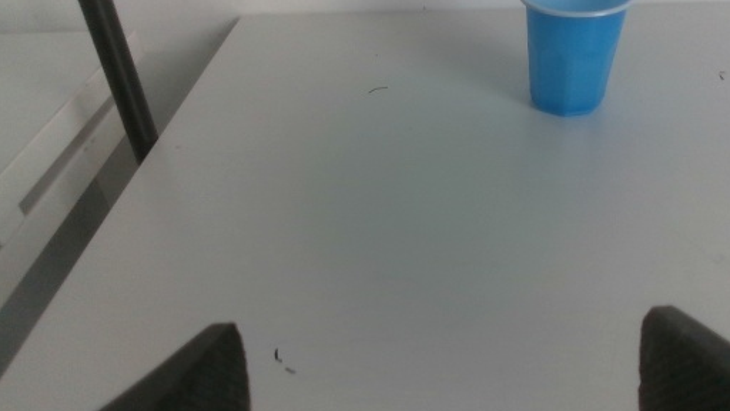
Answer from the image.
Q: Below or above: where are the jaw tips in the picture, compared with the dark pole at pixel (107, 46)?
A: Below
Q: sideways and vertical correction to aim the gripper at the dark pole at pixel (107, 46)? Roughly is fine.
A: Left 8 inches / up 0 inches
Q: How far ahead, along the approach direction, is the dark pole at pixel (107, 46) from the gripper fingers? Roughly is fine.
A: About 13 inches
